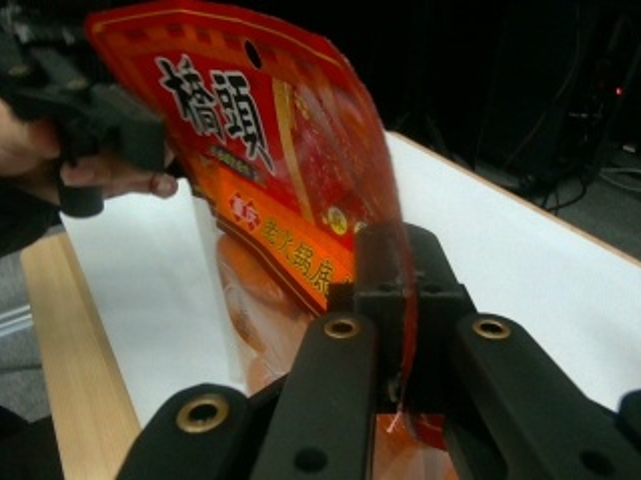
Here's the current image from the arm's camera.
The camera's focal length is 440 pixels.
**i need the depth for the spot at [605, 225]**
156.7 cm

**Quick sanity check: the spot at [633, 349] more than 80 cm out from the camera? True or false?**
false

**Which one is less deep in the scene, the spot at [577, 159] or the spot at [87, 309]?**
the spot at [87, 309]

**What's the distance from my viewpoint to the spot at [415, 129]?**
171.0 cm

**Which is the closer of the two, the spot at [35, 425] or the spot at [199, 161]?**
the spot at [199, 161]

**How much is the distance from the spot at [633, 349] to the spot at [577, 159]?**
160.8 cm

